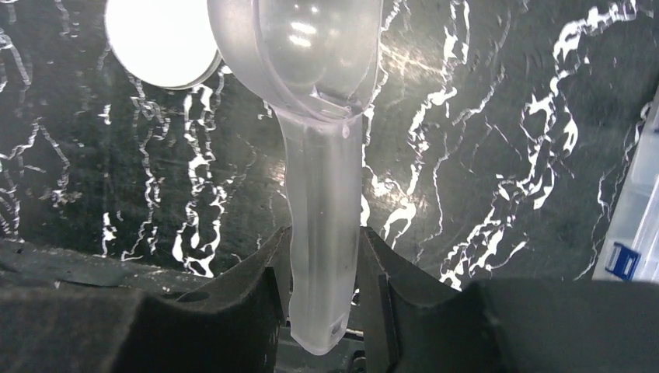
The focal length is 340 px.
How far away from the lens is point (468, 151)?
28.1cm

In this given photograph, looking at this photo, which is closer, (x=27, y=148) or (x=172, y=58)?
(x=172, y=58)

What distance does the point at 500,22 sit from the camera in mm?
255

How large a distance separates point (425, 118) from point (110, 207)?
282 mm

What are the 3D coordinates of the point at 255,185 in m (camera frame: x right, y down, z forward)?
(-0.064, -0.004, 0.290)

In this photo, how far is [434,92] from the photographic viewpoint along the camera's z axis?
0.269 metres

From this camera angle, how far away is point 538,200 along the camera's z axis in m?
0.293

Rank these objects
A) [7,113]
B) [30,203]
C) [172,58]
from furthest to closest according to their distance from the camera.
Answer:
[30,203]
[7,113]
[172,58]

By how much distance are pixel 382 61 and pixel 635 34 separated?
19.5cm

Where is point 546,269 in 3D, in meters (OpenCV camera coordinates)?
(0.202, 0.074, 0.311)

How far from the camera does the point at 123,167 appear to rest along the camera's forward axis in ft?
0.936

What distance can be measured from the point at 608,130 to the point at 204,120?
0.333 m

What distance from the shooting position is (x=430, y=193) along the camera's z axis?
291 millimetres

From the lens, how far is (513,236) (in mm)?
302

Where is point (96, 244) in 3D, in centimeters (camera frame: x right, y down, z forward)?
(-21.3, 5.0, 30.5)

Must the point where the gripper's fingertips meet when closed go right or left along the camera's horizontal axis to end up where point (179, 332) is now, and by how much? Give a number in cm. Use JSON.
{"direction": "left", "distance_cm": 1.9}

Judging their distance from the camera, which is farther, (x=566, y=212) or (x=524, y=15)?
(x=566, y=212)

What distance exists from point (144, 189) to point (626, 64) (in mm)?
408

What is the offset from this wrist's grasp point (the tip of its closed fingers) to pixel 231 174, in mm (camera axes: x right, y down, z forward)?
(-82, -32, 138)

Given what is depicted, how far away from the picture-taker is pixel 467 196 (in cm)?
29.2

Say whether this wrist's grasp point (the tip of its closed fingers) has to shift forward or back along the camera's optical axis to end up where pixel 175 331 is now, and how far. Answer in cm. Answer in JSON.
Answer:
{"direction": "back", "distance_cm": 10.5}

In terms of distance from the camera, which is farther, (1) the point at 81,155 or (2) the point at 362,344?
(2) the point at 362,344

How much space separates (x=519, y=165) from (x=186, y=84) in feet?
0.913

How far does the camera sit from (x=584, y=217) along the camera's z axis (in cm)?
29.7

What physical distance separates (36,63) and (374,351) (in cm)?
32.8

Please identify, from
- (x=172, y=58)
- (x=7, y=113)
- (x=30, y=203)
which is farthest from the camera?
(x=30, y=203)

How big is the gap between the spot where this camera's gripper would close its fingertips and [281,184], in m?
0.148
